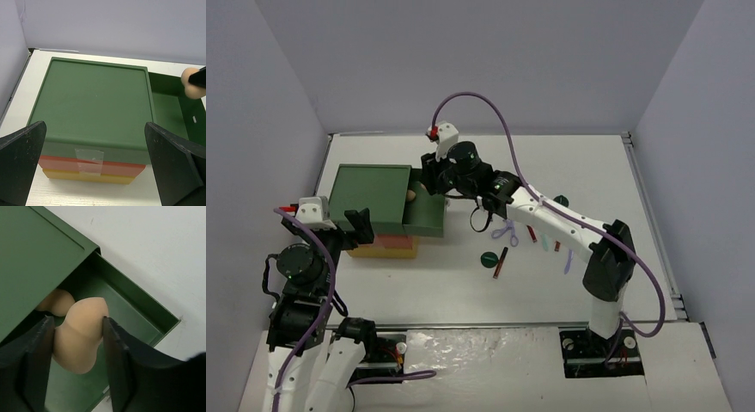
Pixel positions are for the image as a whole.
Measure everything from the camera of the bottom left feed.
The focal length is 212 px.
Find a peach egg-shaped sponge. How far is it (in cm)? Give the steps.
Pixel: (80, 336)
Edge pixels: (68, 370), (88, 298)
Apparent span = √((88 − 68)² + (370 − 298)²) = 75 px
Actual span ≈ 5.3 cm
Depth = focal length × actual span / apparent span = 212 × 5.3 / 75 = 15.0 cm
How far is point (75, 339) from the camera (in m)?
0.140
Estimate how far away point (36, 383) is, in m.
0.088
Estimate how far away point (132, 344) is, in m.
0.091
